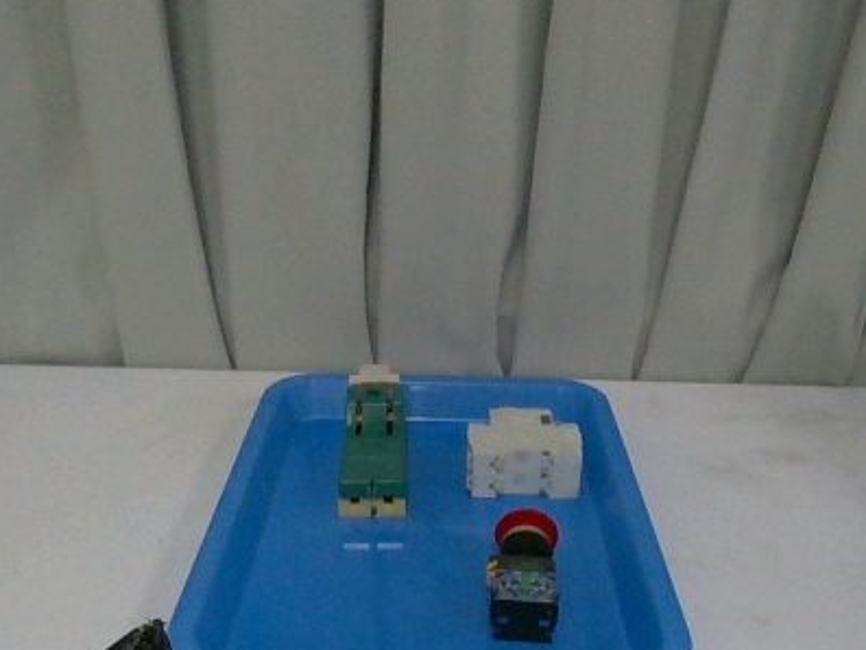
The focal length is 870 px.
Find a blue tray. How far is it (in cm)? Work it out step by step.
Location: (299, 596)
Edges: (207, 530), (654, 537)
Apparent size = sqrt((654 - 207)**2 + (537 - 530)**2) = 447 px
Physical size ~ 26.1 cm
Distance = focal length * physical size / apparent size = 870 * 26.1 / 447 = 50.8 cm
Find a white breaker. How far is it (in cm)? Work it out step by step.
Location: (528, 454)
Edges: (467, 453), (581, 453)
Apparent size = 581 - 467 = 114 px
Physical size ~ 7.6 cm
Distance = focal length * physical size / apparent size = 870 * 7.6 / 114 = 58.0 cm
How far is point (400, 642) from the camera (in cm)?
47.6
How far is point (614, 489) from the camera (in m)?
0.57
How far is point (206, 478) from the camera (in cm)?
61.2
